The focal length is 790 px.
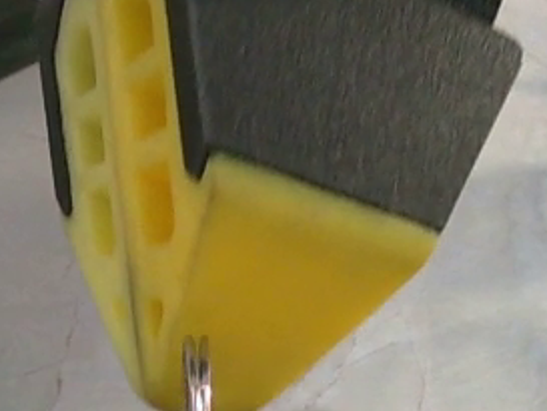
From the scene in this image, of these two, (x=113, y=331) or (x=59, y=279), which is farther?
(x=59, y=279)

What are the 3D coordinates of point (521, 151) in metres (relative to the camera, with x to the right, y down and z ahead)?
(0.136, -0.030, 0.447)

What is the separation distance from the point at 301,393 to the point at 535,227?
155 millimetres

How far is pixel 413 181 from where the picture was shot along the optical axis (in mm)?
100

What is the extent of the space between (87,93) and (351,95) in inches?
1.68

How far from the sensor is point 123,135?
103mm

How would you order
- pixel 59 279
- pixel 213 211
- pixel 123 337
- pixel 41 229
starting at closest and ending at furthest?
1. pixel 213 211
2. pixel 123 337
3. pixel 59 279
4. pixel 41 229

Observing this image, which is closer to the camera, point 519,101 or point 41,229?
point 41,229

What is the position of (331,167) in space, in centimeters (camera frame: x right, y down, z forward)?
(0.7, -0.5, 9.3)

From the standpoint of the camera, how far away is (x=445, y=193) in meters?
0.102

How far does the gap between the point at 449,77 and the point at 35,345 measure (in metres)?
0.275

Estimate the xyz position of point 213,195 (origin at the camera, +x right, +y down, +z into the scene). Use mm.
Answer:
(-7, -1, 86)

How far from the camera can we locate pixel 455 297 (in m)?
0.365

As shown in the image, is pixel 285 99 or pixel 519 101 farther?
pixel 519 101

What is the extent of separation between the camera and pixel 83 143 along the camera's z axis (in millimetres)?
118

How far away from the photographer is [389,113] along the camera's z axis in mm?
99

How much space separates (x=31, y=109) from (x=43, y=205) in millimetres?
91

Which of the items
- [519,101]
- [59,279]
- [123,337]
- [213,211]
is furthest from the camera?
[519,101]

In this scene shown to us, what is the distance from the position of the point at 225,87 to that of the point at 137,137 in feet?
0.062

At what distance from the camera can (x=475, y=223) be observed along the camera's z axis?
1.322 feet

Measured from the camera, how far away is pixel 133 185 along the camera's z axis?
0.334 feet

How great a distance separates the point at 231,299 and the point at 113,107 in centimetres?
3.1

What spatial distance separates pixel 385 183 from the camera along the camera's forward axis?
0.319 feet
